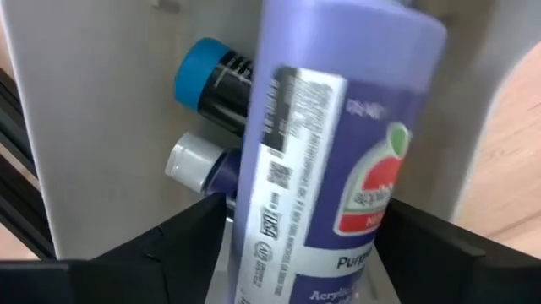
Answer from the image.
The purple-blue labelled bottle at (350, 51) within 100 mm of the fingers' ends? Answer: Yep
